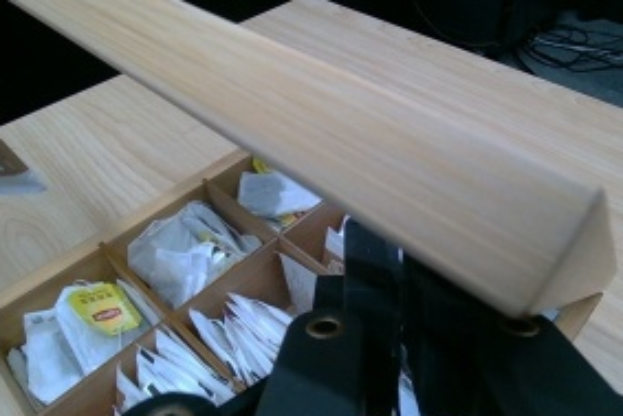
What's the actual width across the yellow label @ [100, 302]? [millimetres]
23 mm.

